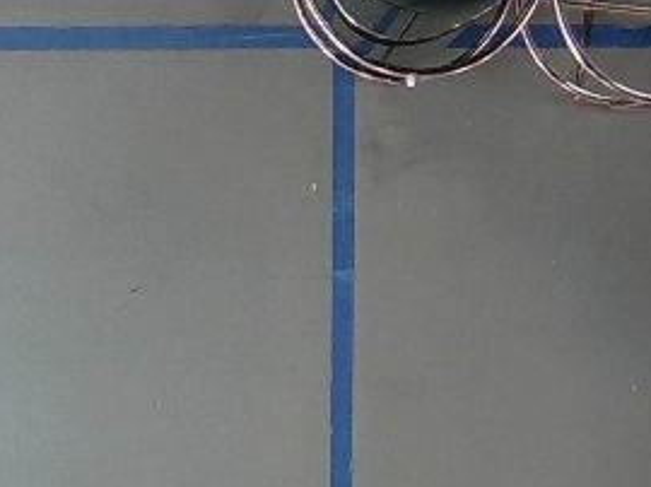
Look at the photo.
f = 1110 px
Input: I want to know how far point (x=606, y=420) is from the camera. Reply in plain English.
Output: Maybe 50.8 centimeters.
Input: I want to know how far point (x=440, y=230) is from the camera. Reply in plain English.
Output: Maybe 49.5 centimeters.
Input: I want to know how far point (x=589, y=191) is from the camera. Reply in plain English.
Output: Maybe 49.5 centimeters.
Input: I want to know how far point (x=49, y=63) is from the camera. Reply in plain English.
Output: Maybe 48.1 centimeters.
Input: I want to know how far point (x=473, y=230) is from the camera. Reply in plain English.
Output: Maybe 49.5 centimeters.
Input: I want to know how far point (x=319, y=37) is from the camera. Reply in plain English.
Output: Maybe 41.0 centimeters.
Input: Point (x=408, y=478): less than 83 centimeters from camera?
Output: Yes
